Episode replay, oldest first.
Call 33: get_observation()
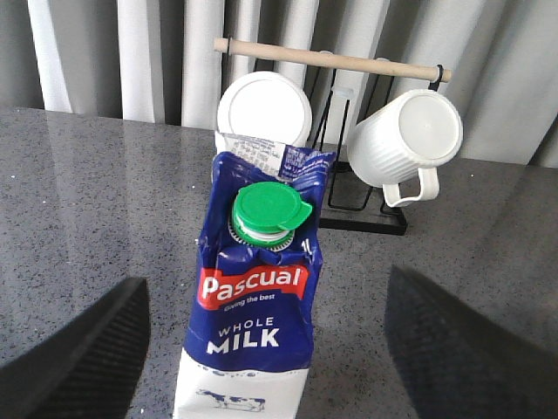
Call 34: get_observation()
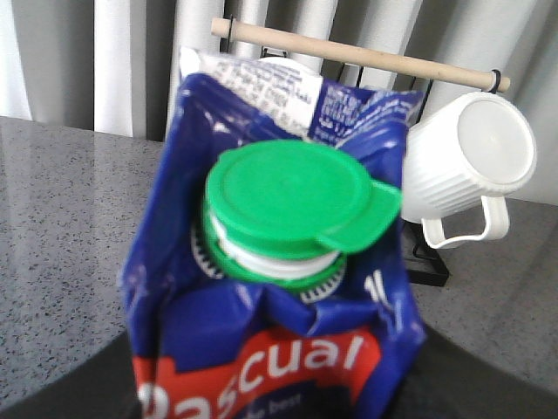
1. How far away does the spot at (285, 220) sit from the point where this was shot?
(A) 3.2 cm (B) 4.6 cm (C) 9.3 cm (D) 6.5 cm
D
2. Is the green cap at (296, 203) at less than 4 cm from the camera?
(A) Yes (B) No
B
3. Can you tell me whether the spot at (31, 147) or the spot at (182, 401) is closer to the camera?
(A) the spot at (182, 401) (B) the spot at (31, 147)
A
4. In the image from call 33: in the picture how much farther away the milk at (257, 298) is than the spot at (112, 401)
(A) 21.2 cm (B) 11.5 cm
B
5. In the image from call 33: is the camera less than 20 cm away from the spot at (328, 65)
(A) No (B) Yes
A
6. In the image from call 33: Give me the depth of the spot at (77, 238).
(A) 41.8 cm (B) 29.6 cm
A
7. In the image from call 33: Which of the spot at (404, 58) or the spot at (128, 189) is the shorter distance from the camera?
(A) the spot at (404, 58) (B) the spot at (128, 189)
B
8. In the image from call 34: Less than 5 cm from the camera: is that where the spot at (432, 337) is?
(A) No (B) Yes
A
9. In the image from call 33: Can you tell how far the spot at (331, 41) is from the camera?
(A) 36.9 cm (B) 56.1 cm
B
